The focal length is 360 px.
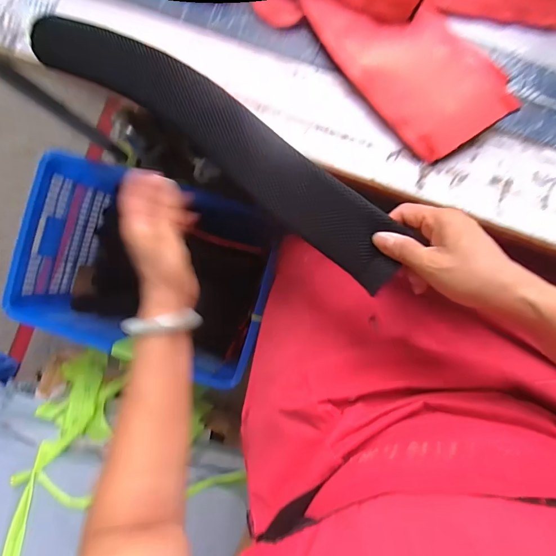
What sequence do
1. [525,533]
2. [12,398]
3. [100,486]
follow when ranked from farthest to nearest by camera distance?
[12,398] > [100,486] > [525,533]

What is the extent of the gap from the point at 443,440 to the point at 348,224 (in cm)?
20.4

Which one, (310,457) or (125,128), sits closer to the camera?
(310,457)

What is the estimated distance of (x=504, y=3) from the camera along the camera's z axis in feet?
1.17

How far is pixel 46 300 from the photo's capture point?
97.3 cm

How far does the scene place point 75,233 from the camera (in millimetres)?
1022

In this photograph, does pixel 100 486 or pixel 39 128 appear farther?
pixel 39 128

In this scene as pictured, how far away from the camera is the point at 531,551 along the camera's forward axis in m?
0.18

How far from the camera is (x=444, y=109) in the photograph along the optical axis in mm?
346

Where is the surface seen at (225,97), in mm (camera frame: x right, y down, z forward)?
(-52, -178, 358)

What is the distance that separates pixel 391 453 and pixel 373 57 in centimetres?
36.9

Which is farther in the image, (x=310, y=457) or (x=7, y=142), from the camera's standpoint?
(x=7, y=142)

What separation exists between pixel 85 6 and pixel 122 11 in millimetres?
40

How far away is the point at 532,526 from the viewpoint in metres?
0.19

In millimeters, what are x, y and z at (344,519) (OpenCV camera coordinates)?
(40, 147, 222)

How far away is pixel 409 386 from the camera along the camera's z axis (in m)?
0.37

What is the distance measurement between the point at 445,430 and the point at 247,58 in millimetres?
409

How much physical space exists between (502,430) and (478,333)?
147mm

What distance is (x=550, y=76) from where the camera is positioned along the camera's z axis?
1.178ft

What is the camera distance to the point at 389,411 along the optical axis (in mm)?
354

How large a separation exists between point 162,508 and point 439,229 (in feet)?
1.13

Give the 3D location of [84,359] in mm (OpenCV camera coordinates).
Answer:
(-544, 228, 1019)

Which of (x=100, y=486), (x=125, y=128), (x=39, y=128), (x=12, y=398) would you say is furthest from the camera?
(x=39, y=128)
